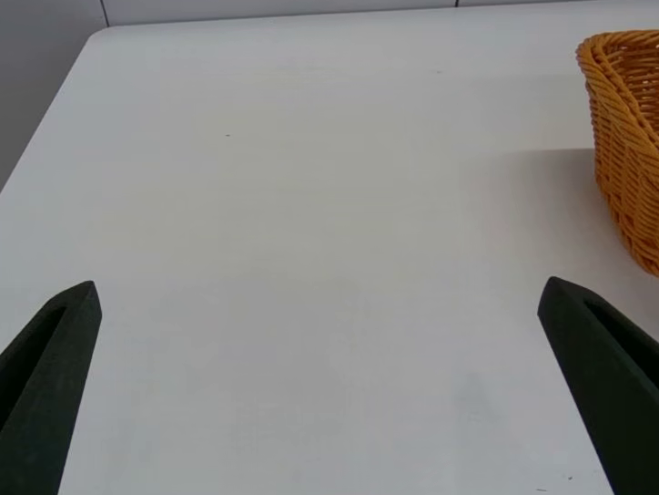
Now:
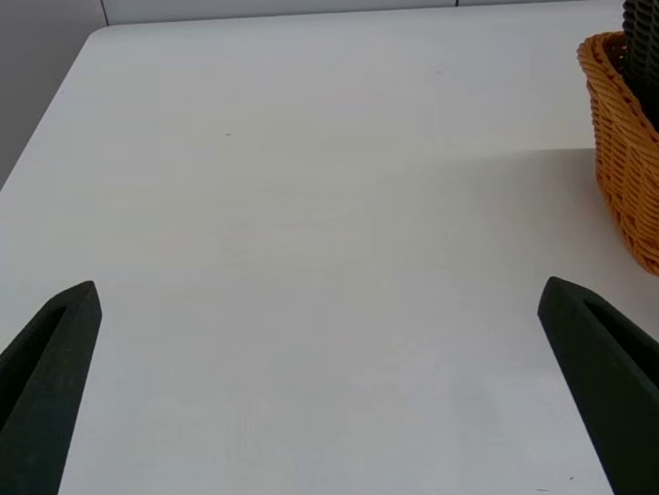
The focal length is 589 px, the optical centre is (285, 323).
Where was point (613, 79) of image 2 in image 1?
[612, 80]
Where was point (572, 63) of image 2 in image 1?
[572, 63]
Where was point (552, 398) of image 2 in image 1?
[550, 398]
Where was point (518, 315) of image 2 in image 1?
[518, 315]
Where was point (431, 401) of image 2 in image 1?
[430, 401]
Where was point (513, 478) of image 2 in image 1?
[512, 477]
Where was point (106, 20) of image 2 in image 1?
[106, 21]
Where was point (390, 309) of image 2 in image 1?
[390, 309]
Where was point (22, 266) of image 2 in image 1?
[22, 267]
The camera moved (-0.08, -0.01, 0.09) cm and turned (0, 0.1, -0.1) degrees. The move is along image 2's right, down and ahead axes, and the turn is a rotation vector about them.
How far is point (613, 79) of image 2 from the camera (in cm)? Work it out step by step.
Match in image 1: (612, 80)
Lens distortion: small
Without the rotation = (612, 80) rotated by (0, -0.1, 0.1) degrees = (611, 81)
Shift in x = 611 - 613 = -2 px, too small to triangulate
Estimated depth: about 37.6 cm
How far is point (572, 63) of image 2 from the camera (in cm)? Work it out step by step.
Match in image 1: (572, 63)
Lens distortion: small
Without the rotation = (572, 63) rotated by (0, -0.1, 0.1) degrees = (571, 64)
Shift in x = 571 - 572 = -1 px, too small to triangulate
Estimated depth: about 57.8 cm
